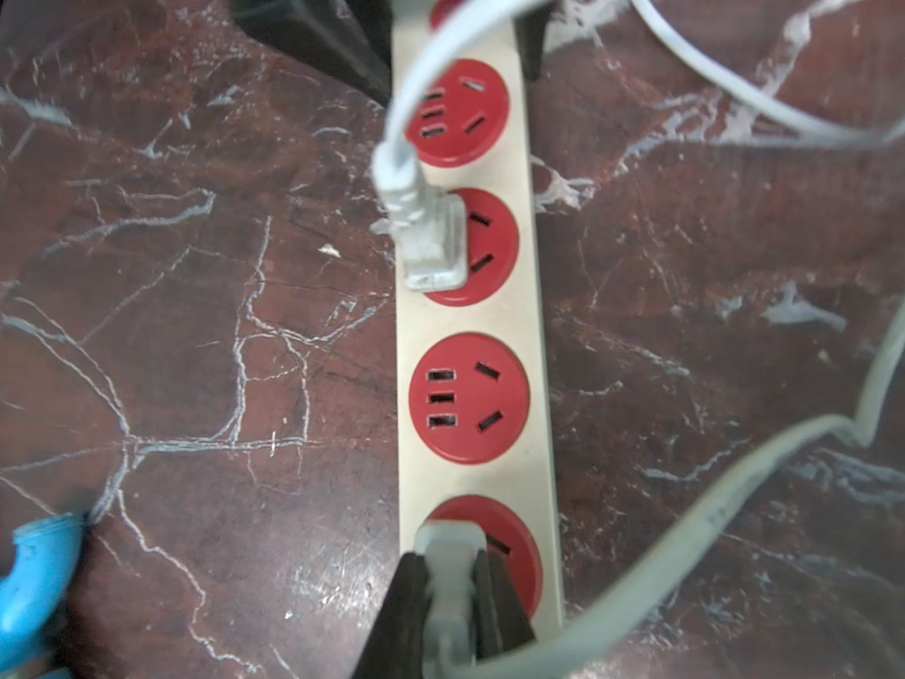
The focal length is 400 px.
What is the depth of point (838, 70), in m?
0.148
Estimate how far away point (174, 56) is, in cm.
20.0
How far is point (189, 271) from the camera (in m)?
0.181
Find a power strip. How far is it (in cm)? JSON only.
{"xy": [512, 477], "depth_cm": 11.8}
